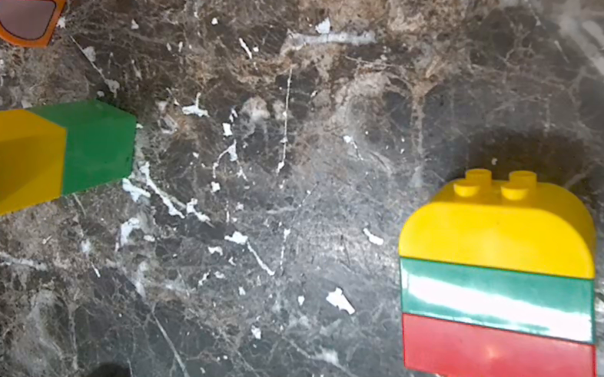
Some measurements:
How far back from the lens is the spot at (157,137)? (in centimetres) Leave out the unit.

28.0

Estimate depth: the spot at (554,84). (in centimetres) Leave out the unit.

16.9

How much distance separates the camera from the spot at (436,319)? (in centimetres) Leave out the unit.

18.2

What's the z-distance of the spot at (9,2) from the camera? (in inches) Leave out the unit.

10.7

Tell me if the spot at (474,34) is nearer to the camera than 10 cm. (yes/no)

no

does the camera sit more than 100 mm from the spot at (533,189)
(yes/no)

yes

